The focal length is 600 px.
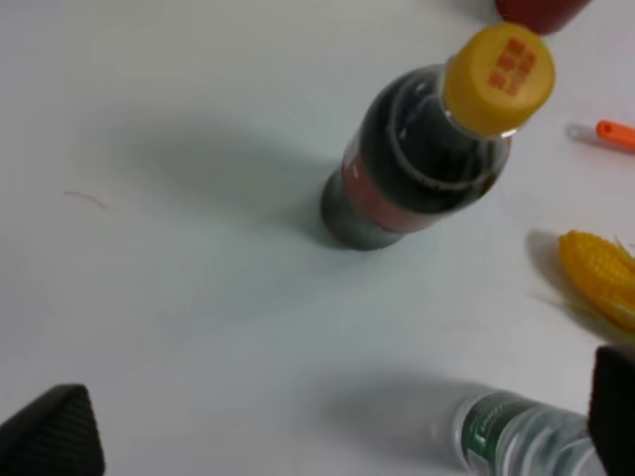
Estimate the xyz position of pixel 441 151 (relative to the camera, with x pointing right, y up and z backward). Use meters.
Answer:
(0.045, 0.030, -0.216)

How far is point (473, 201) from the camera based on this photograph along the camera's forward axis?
0.246 meters

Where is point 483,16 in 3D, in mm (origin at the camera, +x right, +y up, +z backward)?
(124, 162, -451)

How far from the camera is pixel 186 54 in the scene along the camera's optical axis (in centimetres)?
42.2

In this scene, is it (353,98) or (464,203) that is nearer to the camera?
(464,203)

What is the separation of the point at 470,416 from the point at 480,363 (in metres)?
0.051

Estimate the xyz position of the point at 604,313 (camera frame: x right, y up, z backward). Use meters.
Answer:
(0.193, -0.053, -0.409)

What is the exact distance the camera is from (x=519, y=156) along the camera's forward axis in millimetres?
431

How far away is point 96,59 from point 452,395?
1.076 ft

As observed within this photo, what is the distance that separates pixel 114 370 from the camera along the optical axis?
375mm

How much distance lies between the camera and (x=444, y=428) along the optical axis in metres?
0.392

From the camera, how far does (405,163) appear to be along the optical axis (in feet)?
0.764

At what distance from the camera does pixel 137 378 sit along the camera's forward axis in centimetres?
37.6

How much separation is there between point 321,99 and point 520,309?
0.199 m

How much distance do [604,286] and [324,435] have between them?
0.667ft

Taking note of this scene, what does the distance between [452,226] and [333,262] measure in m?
0.087

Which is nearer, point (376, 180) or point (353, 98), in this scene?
point (376, 180)

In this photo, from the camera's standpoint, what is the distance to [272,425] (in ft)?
1.246

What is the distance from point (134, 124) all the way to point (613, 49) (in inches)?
13.80

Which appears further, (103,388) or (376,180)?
(103,388)

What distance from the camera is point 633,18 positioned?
45.8 cm
